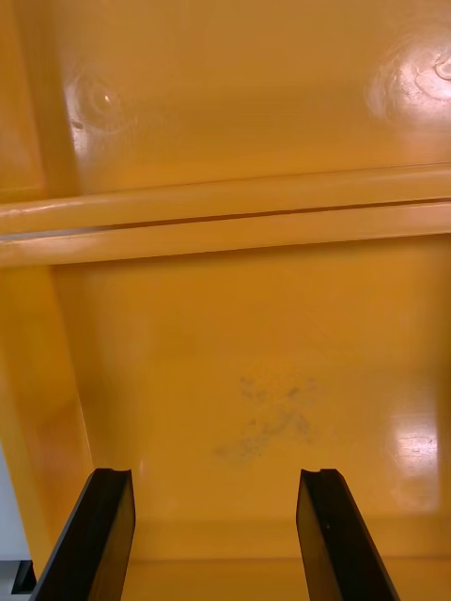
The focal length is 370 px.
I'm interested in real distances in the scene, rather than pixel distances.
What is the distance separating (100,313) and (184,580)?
0.23m

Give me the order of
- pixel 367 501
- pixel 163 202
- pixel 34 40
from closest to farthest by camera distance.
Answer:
pixel 163 202
pixel 34 40
pixel 367 501

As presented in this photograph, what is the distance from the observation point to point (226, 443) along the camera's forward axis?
28.5cm

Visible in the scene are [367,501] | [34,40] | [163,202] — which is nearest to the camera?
[163,202]

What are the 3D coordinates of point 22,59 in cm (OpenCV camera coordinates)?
(-11.9, -14.7, 22.3)

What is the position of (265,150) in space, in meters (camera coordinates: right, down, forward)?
(0.030, -0.093, 0.231)

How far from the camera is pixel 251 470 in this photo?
290 mm

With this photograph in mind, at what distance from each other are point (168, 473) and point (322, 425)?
127mm

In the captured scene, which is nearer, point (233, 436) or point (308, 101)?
point (308, 101)

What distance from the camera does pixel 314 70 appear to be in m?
0.22

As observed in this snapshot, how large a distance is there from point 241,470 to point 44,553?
145 mm

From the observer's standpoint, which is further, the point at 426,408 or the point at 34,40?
the point at 426,408

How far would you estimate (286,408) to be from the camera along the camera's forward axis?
275 mm

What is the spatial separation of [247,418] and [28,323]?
0.544 ft

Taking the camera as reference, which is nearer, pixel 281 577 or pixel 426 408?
pixel 426 408

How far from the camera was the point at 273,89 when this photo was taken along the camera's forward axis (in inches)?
8.72

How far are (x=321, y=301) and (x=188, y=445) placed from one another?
15.0 cm

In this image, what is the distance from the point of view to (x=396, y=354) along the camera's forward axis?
260 millimetres

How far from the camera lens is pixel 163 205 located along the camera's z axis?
0.593ft

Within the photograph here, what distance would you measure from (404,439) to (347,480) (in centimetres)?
5.4

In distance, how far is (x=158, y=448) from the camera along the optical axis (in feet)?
0.95

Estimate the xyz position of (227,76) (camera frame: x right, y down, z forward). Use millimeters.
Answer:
(6, -134, 221)

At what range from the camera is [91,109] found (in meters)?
0.23
